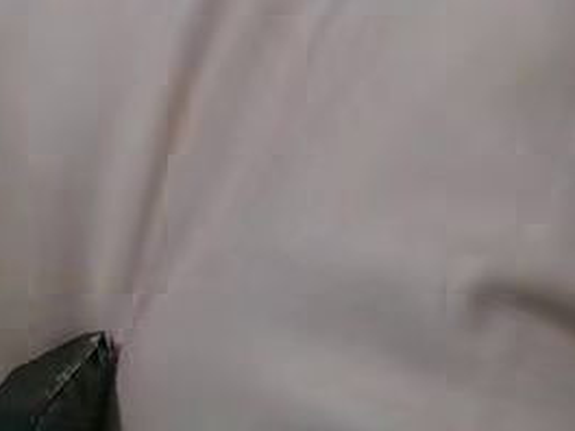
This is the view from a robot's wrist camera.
depth order pixel 323,412 vs pixel 14,92 - farther = pixel 14,92
depth of pixel 510,94 (centimeters) = 9.3
pixel 512,225 depth value (centimeters) = 8.7
camera depth of pixel 35,279 (centimeters) = 11.1
line length pixel 512,225 to pixel 510,94 (centimeters) = 1.5
